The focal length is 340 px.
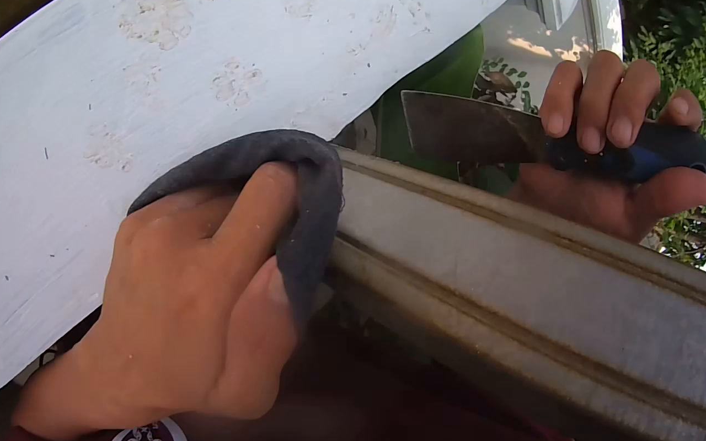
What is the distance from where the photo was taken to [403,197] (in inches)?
6.61

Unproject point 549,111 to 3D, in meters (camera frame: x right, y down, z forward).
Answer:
(0.095, -0.048, 0.136)

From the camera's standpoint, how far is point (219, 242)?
10.1cm

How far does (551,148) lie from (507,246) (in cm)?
7.0

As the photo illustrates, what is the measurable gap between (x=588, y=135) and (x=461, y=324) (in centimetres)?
10.4

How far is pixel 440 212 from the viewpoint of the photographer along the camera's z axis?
154 millimetres

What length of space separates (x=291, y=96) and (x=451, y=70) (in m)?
0.188

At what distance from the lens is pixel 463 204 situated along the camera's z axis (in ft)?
0.503

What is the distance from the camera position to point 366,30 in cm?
21.1

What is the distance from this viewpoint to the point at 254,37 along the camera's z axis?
0.534 ft

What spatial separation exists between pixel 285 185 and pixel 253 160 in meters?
0.017

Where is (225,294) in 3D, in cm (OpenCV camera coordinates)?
(-3.8, 2.3, 9.6)

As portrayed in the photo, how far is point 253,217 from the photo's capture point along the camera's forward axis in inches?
4.13

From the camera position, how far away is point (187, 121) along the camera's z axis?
0.156 m

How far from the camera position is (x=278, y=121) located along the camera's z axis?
0.191 m

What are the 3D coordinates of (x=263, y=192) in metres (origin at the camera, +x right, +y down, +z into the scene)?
(-0.029, -0.009, 0.108)
